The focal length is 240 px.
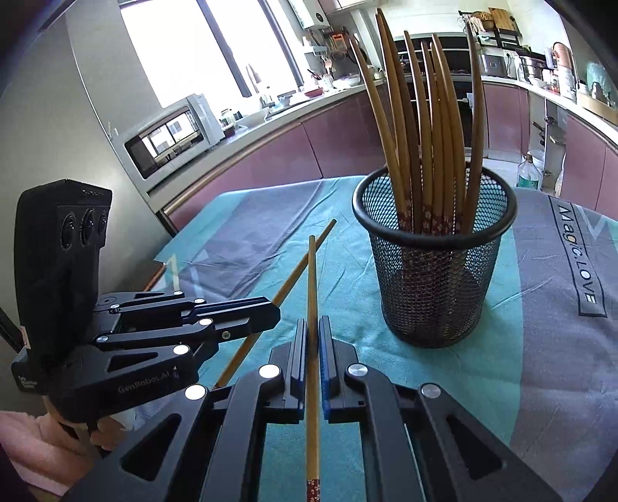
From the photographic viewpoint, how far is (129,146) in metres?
0.549

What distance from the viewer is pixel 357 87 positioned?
1277 millimetres

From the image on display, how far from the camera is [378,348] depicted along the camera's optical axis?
0.156 metres

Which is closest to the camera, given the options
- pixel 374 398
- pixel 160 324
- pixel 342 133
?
pixel 374 398

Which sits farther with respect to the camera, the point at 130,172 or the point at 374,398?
the point at 130,172

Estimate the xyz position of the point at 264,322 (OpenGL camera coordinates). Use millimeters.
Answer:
(-29, -34, -143)

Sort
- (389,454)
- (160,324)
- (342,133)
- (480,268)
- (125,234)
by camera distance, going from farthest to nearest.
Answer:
1. (342,133)
2. (125,234)
3. (160,324)
4. (480,268)
5. (389,454)

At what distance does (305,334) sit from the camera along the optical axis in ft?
0.355

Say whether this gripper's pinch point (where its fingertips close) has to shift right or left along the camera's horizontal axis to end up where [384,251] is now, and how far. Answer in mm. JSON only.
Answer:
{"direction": "right", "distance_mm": 35}

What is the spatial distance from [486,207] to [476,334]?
87 mm

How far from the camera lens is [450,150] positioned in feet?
0.374

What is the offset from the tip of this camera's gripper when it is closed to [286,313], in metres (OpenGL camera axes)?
(-0.023, -0.005, -0.079)

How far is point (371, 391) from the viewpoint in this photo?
6.7cm

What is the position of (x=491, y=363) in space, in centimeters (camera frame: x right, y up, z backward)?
(11.9, -6.4, -11.3)

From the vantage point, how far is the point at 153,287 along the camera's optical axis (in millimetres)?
334

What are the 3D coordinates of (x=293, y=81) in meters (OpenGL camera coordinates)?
(-0.167, 1.796, -1.768)

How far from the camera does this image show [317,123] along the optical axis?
40.43 inches

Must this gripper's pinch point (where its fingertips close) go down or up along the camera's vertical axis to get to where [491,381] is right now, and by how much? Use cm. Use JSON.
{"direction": "down", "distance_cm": 3.6}

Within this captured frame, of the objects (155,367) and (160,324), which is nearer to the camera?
(155,367)

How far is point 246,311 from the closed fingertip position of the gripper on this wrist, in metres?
0.042

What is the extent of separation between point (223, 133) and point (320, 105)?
0.525 m

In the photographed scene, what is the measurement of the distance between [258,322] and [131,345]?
7.8 cm

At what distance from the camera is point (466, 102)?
51.58 inches

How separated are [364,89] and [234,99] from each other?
941 millimetres

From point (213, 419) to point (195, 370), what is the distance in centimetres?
3.6

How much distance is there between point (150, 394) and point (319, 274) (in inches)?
7.05

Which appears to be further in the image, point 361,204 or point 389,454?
point 361,204
